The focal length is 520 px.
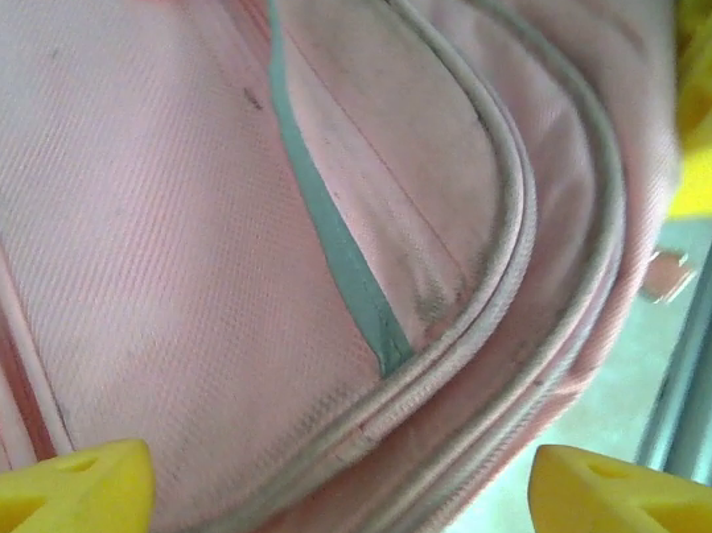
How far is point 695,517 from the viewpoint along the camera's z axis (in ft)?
0.237

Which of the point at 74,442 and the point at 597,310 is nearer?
the point at 597,310

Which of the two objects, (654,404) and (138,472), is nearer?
(138,472)

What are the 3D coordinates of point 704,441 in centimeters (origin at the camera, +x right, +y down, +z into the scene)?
(19.4, 9.7, 29.0)

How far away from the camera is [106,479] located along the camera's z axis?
0.248ft

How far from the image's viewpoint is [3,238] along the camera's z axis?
0.157m

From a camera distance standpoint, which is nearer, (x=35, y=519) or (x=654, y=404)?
(x=35, y=519)

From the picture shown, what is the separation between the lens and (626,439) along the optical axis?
0.896 feet

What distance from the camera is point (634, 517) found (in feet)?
0.218

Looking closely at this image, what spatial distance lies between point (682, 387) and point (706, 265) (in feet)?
0.281

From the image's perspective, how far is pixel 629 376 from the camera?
0.943 ft

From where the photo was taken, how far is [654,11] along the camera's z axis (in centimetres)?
13.8

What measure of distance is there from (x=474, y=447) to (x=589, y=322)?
3.9 cm

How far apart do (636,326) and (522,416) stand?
0.724ft

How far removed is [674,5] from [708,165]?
4.9 centimetres

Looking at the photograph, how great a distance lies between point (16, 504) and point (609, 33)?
0.165m

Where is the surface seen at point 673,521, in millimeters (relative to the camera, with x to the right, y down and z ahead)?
(44, 36, 72)

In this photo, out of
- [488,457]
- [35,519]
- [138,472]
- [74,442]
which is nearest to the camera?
[35,519]

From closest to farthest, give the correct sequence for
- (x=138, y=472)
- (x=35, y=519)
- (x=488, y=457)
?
1. (x=35, y=519)
2. (x=138, y=472)
3. (x=488, y=457)

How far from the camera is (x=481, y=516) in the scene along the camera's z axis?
0.238 meters

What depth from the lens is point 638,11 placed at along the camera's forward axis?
13.8 centimetres

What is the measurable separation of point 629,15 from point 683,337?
235mm

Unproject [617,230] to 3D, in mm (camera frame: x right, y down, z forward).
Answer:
(60, -8, 122)
